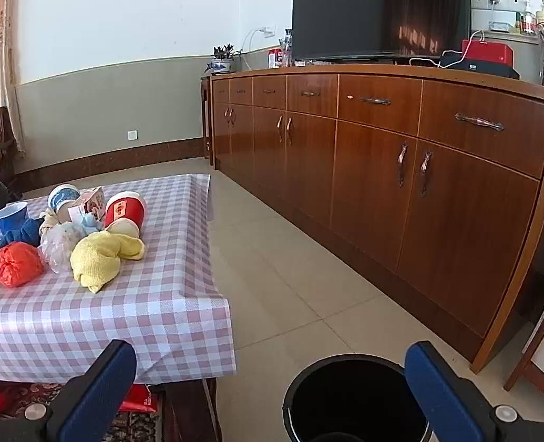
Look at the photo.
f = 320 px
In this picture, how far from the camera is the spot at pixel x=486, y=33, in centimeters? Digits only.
83.4

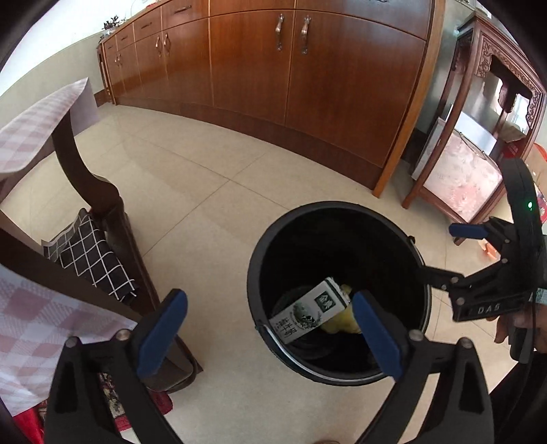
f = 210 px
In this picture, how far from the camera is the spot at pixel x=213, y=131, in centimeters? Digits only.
87.4

